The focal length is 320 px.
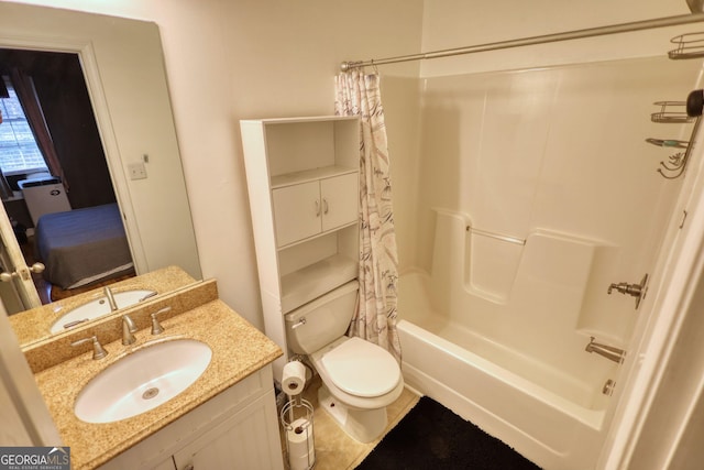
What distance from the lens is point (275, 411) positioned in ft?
4.22

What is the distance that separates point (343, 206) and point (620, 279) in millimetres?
1560

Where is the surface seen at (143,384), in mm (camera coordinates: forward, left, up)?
(1190, 770, -553)

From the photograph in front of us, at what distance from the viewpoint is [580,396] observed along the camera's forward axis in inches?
73.4

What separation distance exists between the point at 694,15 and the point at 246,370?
1.66 meters

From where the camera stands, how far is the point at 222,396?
1089 millimetres

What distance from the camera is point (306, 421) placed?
1.54 metres

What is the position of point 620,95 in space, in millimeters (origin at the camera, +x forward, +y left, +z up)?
(1570, -1311, 681)

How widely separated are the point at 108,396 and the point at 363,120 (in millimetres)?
1568

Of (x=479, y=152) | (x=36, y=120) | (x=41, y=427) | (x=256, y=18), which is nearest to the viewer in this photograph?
(x=41, y=427)

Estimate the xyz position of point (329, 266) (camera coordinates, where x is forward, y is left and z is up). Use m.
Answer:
(1.89, 0.13, -0.19)

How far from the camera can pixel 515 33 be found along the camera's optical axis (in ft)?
6.03

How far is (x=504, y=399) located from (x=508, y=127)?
1.54 meters

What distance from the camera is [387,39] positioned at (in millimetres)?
1927

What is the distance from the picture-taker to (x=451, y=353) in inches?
69.2

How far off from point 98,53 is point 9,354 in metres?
1.12

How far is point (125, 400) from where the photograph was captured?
1.13 metres

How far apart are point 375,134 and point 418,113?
31.3 inches

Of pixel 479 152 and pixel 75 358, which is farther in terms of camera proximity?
pixel 479 152

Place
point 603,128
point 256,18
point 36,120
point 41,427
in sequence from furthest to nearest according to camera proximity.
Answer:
point 603,128
point 256,18
point 36,120
point 41,427

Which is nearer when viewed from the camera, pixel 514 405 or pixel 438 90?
pixel 514 405

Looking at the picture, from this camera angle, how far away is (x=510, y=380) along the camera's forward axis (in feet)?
5.20

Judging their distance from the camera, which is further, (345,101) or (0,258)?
(345,101)
